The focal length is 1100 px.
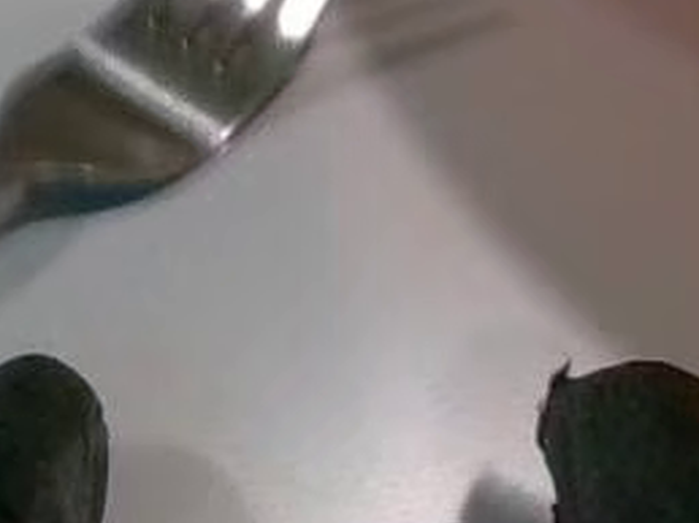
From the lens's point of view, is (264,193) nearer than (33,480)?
No

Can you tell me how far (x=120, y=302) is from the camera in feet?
0.39

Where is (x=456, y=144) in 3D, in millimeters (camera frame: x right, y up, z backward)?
(13, 14, -140)

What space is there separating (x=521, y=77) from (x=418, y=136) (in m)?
0.02

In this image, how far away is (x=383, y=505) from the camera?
4.43 inches

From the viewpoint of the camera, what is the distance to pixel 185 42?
0.14 m

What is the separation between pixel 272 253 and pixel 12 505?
0.06 m

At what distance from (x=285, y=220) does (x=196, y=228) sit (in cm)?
1.1

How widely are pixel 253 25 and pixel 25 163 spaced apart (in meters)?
0.04

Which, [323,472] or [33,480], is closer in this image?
[33,480]

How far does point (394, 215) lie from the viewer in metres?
0.13

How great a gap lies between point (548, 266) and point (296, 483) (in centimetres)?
4.1

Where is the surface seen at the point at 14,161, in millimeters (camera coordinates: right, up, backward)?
(-39, 12, -126)

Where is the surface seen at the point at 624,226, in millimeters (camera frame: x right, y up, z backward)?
(33, 4, -136)

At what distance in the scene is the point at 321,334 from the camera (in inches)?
4.81

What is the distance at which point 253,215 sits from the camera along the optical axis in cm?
12.9

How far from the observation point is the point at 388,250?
0.425 ft

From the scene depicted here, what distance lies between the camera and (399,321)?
12.5 cm

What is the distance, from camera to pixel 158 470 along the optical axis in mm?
110

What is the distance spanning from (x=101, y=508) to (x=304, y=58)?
6.7cm

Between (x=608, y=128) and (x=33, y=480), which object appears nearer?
(x=33, y=480)
